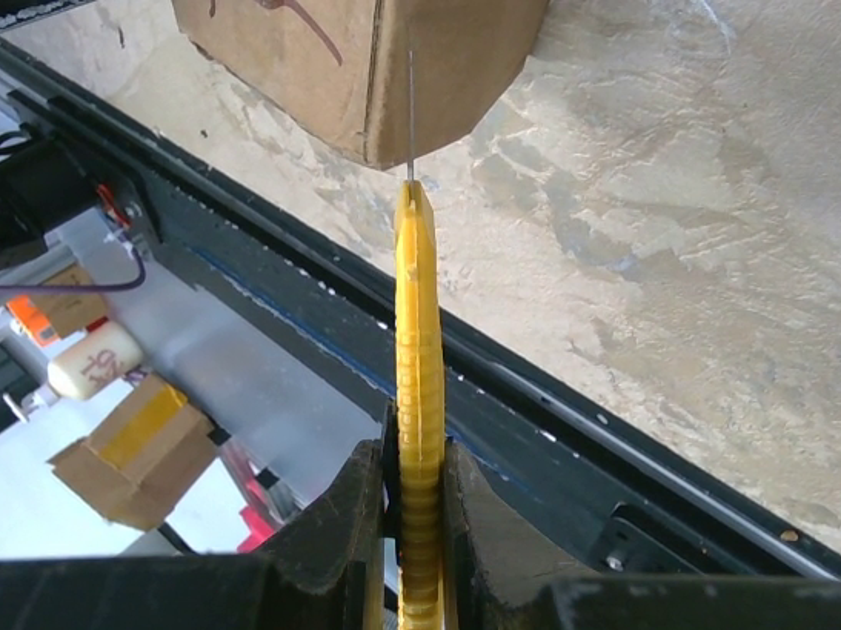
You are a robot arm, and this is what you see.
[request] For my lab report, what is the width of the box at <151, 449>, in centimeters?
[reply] Looks like 18.6 centimeters.
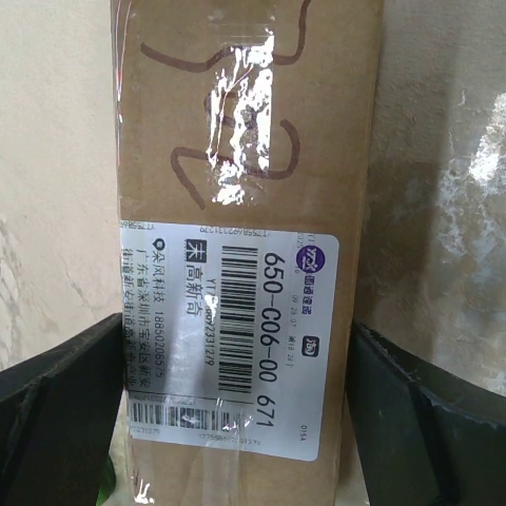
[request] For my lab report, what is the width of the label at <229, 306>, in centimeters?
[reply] Looks like 6.3 centimeters.
